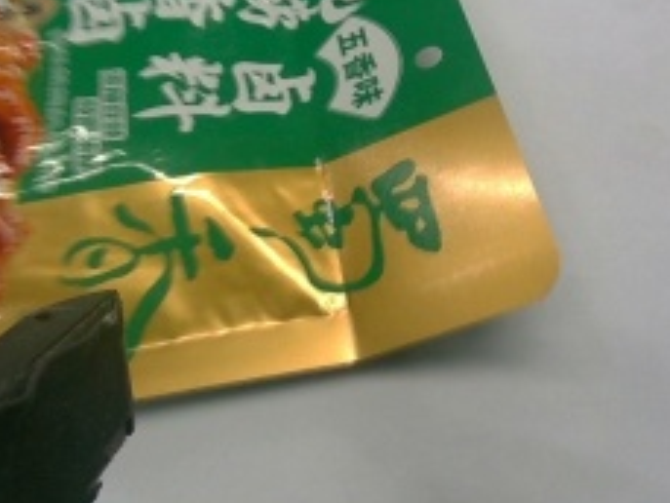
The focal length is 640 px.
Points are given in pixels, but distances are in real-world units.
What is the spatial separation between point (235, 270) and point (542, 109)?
113 millimetres

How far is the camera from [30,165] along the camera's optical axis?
0.603 ft

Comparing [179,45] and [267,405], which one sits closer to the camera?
[267,405]

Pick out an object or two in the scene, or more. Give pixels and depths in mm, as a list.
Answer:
- snack packet [235,174]: 181 mm

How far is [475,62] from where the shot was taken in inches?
7.05

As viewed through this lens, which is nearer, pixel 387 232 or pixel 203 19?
pixel 387 232

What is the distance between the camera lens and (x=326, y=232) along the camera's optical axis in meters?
0.173

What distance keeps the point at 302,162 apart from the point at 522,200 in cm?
6.3

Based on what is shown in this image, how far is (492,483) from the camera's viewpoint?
5.84 inches

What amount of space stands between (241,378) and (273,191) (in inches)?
2.07

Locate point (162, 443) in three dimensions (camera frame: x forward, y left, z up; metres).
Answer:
(0.157, 0.042, -0.047)

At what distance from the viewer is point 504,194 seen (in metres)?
0.159

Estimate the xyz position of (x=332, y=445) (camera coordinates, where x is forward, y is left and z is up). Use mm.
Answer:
(155, 1, -48)

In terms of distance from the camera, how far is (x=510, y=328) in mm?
169

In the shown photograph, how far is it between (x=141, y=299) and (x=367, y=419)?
2.57 inches

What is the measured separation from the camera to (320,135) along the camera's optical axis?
18.8 cm

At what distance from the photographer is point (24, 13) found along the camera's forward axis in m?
0.213

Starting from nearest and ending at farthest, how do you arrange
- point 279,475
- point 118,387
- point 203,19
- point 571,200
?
point 118,387
point 279,475
point 571,200
point 203,19
